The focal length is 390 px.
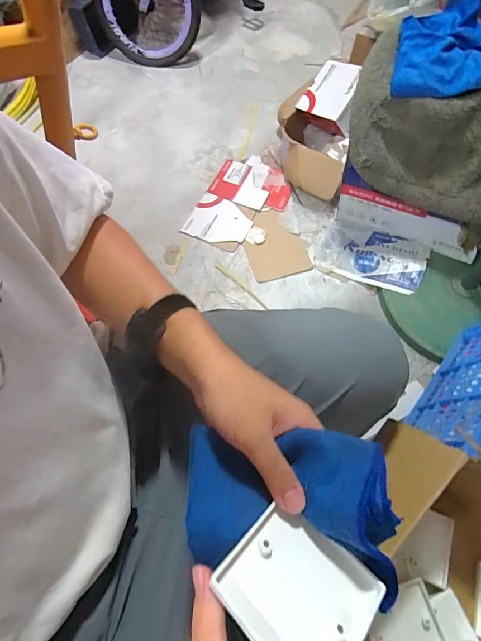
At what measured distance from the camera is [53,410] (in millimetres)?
306

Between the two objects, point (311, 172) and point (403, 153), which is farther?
point (311, 172)

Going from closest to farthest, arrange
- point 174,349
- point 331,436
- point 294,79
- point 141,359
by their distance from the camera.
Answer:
1. point 331,436
2. point 174,349
3. point 141,359
4. point 294,79

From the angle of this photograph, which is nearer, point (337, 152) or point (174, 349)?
point (174, 349)

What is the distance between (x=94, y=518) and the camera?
345 millimetres

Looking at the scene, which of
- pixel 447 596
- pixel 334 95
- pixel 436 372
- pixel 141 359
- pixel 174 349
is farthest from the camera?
pixel 334 95

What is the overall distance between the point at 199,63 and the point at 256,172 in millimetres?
608

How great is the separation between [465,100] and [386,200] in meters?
0.325

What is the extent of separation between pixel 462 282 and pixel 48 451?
1128mm

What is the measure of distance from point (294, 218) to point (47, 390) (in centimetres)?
109.2

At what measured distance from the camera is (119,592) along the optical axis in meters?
0.365

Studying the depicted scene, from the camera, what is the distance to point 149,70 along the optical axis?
1.510m

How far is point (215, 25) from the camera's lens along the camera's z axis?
5.276 feet

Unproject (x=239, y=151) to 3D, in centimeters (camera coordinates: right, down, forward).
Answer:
(-0.5, -63.4, 139.5)

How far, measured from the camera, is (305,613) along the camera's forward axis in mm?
261

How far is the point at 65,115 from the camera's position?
2.330 feet

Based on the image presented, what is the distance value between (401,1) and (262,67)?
0.616 meters

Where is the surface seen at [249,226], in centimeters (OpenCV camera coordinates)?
(2.9, -31.8, 126.6)

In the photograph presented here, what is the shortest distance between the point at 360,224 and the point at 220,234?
1.461 feet

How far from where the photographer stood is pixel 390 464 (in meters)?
0.501

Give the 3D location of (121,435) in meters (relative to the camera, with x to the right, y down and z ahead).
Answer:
(-0.112, 0.105, 0.375)

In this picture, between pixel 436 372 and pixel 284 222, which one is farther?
pixel 284 222

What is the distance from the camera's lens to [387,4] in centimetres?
111.1
